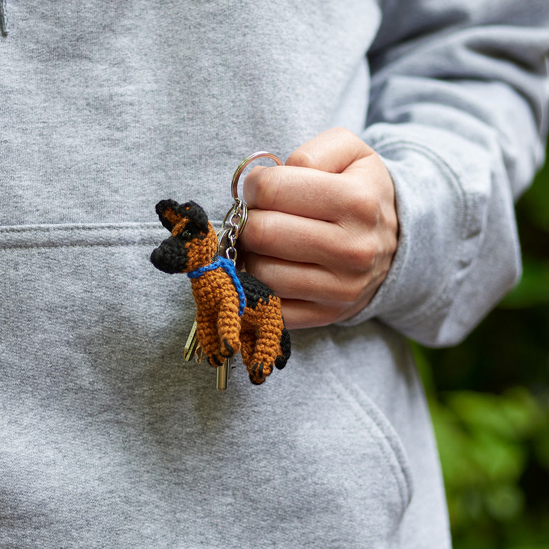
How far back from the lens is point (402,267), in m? Point (402,267) sits about 0.365 meters away.
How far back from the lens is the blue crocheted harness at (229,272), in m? The blue crocheted harness at (229,272) sits about 0.290 meters away.
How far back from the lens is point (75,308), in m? Point (75,308) sits about 0.323 meters away.
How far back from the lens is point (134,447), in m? Point (134,447) sits about 0.332 meters away.
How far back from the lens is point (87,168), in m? Point (87,168) sits about 0.325 meters away.
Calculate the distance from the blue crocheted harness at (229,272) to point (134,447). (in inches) Looks like 3.9 inches.
